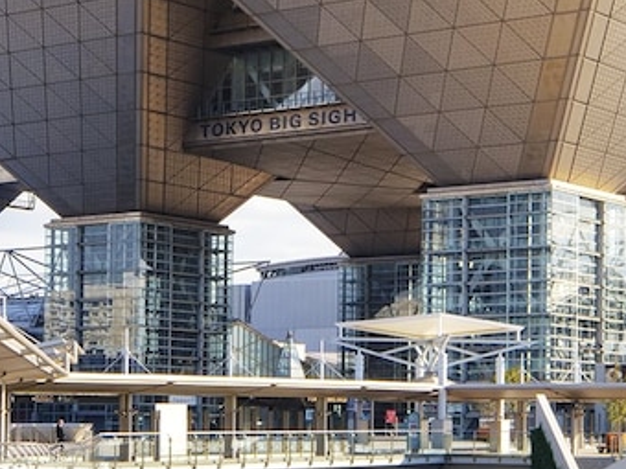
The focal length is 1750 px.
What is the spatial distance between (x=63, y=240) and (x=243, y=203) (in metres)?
7.97

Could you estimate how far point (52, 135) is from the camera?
69294 mm

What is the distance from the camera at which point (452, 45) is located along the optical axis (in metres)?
58.5

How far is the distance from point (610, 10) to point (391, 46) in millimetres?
7837

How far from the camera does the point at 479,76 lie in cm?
5914

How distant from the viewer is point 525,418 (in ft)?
220

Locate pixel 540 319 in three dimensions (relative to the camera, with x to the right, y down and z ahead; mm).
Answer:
(8206, 3057, 63100)

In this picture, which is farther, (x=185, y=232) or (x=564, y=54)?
(x=185, y=232)

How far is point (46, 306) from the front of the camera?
245 feet

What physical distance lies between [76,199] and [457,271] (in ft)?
55.6

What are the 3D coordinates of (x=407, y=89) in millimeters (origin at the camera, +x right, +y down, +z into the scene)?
(3289, -5048, 60671)

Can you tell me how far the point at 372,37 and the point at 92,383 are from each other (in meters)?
14.9

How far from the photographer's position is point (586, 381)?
63.2m

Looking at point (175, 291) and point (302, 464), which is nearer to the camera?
point (302, 464)

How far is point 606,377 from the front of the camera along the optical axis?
63524mm

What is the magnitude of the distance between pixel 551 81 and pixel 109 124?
1862 centimetres

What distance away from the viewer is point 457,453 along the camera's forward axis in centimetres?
6122

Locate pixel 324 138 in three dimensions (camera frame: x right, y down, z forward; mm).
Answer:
(464, -3698, 67653)

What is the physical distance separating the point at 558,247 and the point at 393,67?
9.00 m

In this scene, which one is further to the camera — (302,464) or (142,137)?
(142,137)

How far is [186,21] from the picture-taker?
65.4 meters
